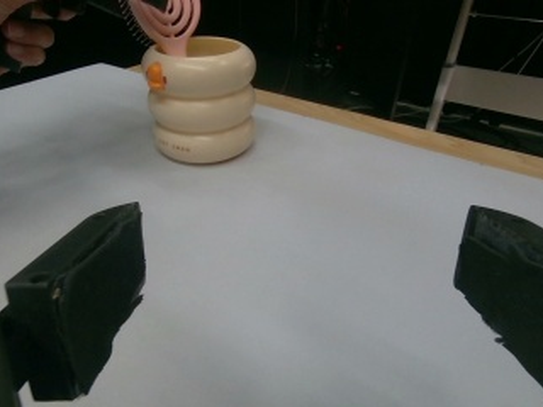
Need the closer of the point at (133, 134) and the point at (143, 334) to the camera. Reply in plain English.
In the comparison between the point at (133, 134) and the point at (143, 334), the closer to the camera is the point at (143, 334).
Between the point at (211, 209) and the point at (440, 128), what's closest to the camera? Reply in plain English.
Of the point at (211, 209) and the point at (440, 128), the camera is closer to the point at (211, 209).
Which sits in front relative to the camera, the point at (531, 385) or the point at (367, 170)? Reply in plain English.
Of the point at (531, 385) and the point at (367, 170), the lower depth value goes to the point at (531, 385).
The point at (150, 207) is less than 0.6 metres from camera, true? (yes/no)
Yes.
